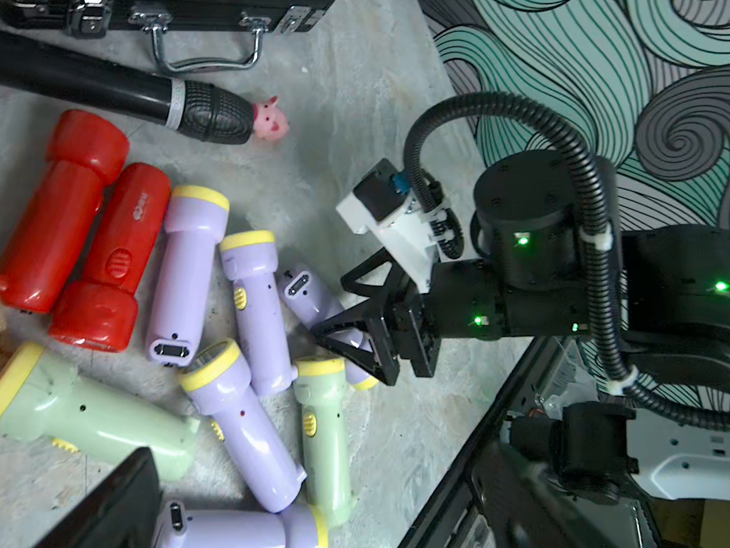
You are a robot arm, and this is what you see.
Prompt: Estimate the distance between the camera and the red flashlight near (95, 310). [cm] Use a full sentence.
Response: In camera coordinates, the red flashlight near (95, 310) has a depth of 23.8 centimeters.

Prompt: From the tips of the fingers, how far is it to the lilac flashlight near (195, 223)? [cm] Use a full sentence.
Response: The gap between the jaw tips and the lilac flashlight near (195, 223) is about 22.2 centimeters.

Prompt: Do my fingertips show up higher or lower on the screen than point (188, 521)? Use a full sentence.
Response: The fingertips are higher in the picture.

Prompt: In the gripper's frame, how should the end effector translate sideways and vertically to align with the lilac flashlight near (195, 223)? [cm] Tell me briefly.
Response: It's 9.3 centimeters to the left and 3.4 centimeters down.

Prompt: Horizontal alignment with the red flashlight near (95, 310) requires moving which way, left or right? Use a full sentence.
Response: In this image, the red flashlight near (95, 310) sits on the gripper's left.

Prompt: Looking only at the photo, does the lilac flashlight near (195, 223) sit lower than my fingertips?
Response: No.

